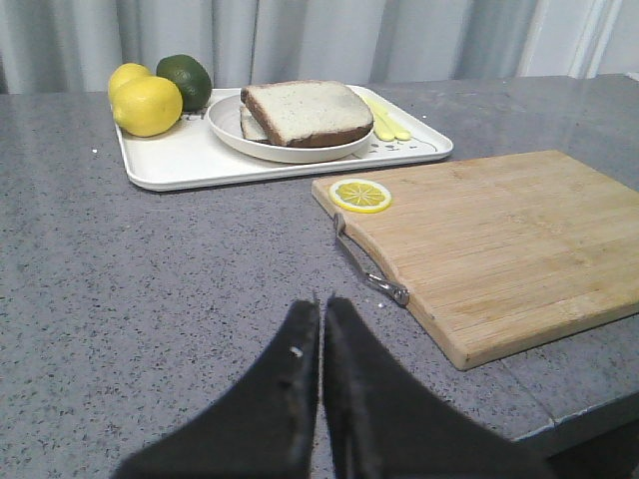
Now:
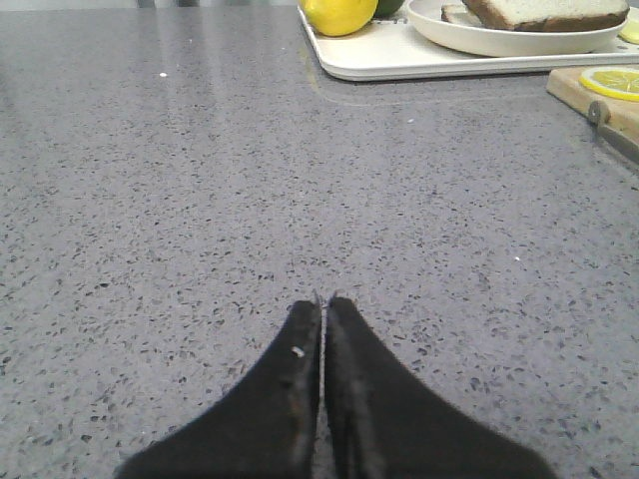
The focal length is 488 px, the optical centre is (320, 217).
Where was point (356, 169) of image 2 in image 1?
[151, 290]
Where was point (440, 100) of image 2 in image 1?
[230, 209]
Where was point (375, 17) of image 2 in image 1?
[184, 112]
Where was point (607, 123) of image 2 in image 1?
[342, 232]
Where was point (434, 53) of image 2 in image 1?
[230, 155]
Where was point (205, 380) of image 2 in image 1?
out of view
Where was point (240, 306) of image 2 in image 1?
[44, 442]
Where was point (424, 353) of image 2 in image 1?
hidden
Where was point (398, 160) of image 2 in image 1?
[188, 277]
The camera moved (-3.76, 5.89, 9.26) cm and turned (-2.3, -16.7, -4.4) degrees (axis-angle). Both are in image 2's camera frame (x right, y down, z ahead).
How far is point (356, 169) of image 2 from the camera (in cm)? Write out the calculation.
In image 1: (151, 290)
Lens distortion: small
Without the rotation = (151, 290) rotated by (2.3, 16.7, 4.4) degrees = (296, 259)
Shift in y = 259 - 169 = 90 px
Pixels from centre = 259 - 217 = 42 px
Depth = (focal length × move down - pixels from centre × move ahead) / shift = (488 × 5.89 - 42 × 9.26) / 90 = (2874.32 - 388.92) / 90 = 2485.4 / 90 = 27.6 cm
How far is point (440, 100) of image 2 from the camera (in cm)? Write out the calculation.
In image 1: (230, 209)
Lens distortion: small
Without the rotation = (230, 209) rotated by (2.3, 16.7, 4.4) degrees = (375, 188)
Shift in y = 188 - 100 = 88 px
Pixels from centre = 188 - 217 = -29 px
Depth = (focal length × move down - pixels from centre × move ahead) / shift = (488 × 5.89 - (-29) × 9.26) / 88 = (2874.32 - (-268.54)) / 88 = 3142.86 / 88 = 35.7 cm
